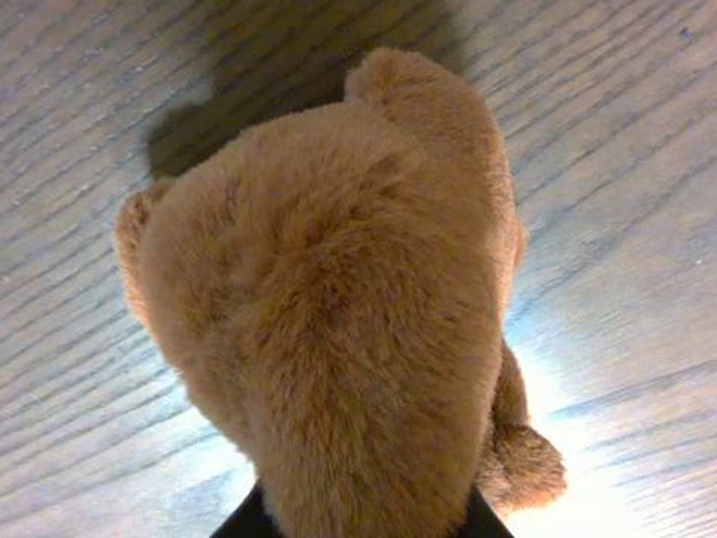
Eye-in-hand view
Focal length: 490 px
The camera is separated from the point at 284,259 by 6 cm.
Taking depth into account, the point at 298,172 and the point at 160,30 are 6 cm apart.
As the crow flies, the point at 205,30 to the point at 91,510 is 17 cm.
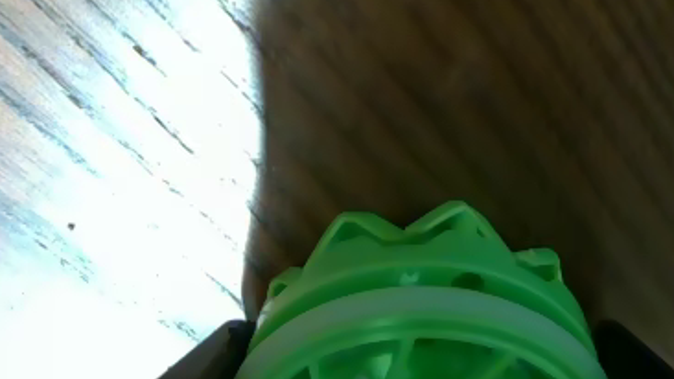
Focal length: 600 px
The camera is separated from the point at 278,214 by 9 cm.
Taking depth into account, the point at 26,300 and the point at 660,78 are 10 cm apart.
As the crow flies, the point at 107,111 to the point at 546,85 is 6 cm.
